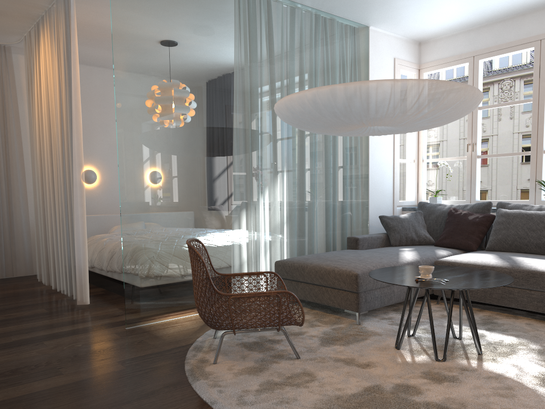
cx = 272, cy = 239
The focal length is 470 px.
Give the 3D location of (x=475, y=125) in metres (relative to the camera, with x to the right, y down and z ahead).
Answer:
(2.26, -1.28, 5.25)

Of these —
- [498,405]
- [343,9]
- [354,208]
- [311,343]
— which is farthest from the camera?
[354,208]

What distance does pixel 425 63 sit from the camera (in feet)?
18.6

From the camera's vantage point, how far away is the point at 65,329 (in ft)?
11.7

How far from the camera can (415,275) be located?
116 inches

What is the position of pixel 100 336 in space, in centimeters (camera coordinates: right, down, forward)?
(-123, 69, 338)

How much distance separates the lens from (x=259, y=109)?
424cm

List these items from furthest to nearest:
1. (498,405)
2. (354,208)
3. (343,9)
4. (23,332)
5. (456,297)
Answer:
(354,208), (343,9), (456,297), (23,332), (498,405)

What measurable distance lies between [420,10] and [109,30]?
3.26 meters

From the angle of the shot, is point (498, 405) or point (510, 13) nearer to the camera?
point (498, 405)

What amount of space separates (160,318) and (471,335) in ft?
7.57

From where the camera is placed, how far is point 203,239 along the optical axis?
3.95 metres

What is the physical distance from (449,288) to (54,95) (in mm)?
3956

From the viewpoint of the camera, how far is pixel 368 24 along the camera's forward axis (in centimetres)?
506

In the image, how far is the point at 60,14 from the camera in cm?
425

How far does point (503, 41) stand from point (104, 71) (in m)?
5.05

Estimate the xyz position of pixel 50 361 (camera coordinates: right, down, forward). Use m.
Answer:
(-1.36, 0.74, 2.88)

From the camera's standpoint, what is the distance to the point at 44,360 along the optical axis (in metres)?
2.90

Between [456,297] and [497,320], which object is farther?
[456,297]

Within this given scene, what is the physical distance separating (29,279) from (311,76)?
4142 millimetres

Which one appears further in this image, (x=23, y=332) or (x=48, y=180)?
(x=48, y=180)

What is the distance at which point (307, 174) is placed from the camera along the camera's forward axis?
4.67 meters

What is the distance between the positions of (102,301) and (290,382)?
2.67 meters
